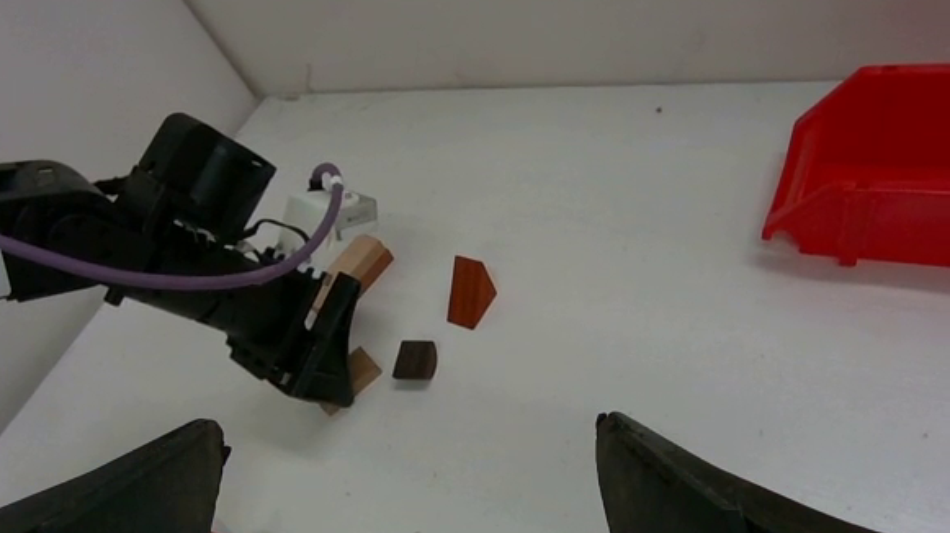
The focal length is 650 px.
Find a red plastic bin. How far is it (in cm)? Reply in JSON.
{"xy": [857, 190], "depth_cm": 39.3}
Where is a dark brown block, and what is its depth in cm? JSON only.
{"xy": [471, 293], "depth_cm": 54.3}
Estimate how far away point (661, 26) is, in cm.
58.3
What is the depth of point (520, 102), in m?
0.696
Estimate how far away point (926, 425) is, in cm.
37.9
